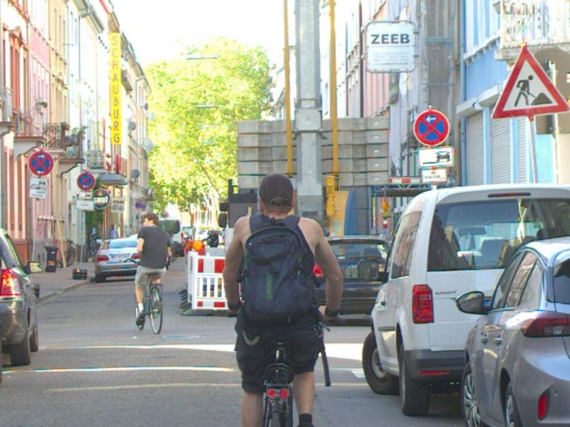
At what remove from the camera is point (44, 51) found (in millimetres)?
77877

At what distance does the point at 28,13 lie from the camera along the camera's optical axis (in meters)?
72.7

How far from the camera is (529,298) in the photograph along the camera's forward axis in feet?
48.8

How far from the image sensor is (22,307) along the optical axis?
25.8 metres

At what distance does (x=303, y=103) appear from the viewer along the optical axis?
48.8 m

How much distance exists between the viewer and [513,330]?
1486 cm

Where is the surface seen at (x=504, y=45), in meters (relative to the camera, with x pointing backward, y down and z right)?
(-47.59, -3.38, 4.47)

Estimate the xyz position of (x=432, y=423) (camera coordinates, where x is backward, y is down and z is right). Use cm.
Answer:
(-1849, 166, 116)

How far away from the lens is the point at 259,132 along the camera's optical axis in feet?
163

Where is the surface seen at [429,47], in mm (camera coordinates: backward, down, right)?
(-51508, -3632, 3176)

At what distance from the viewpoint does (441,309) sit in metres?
18.4

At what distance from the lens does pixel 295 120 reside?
49.5m
